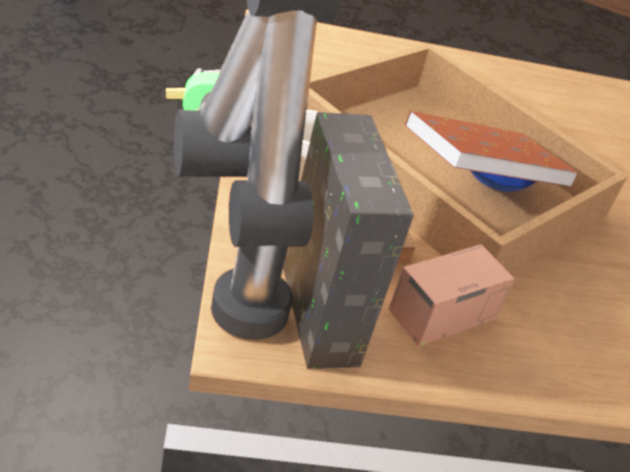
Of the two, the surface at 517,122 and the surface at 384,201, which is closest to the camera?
the surface at 384,201

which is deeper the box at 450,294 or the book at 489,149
the book

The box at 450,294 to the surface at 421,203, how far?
approx. 0.19 metres

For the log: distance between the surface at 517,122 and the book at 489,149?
approx. 0.20 metres

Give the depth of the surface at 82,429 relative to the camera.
approx. 1.67 metres

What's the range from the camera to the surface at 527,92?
approx. 1.47 metres

